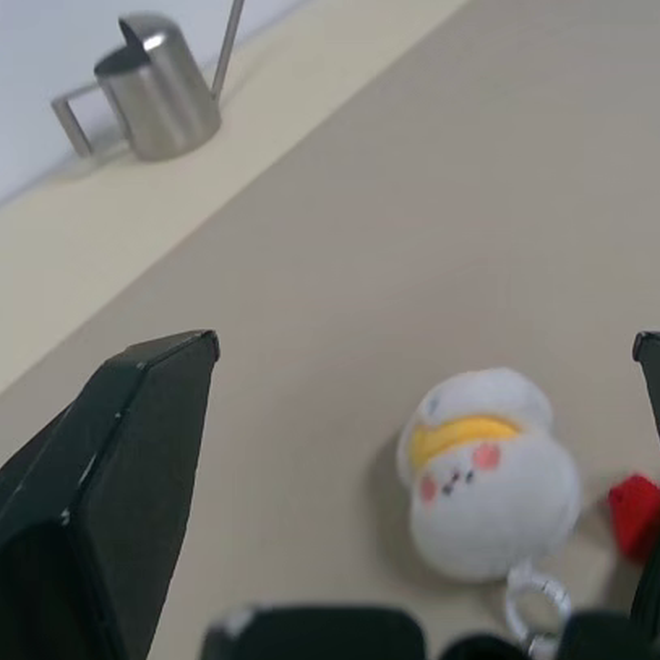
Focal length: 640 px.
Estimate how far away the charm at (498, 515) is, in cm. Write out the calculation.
Actual size ≈ 5.5 cm
Edges: (411, 534), (579, 499)
Size in pixels = sqrt((579 - 411)^2 + (534 - 499)^2) = 172 px
Distance = focal length * actual size / size in pixels = 640 * 5.5 / 172 = 20.5 cm
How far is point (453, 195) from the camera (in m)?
0.393
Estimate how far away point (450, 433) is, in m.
0.220
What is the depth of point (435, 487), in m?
0.206
